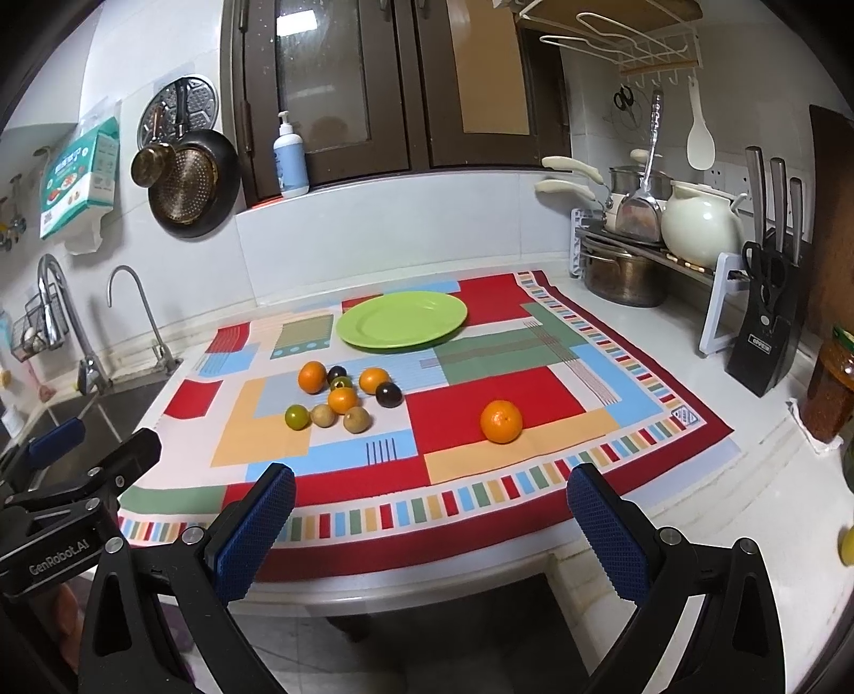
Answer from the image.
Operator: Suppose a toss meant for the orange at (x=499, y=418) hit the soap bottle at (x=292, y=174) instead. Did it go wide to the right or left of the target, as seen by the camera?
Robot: left
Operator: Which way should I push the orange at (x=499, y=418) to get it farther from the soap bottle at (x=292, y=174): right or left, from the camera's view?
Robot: right
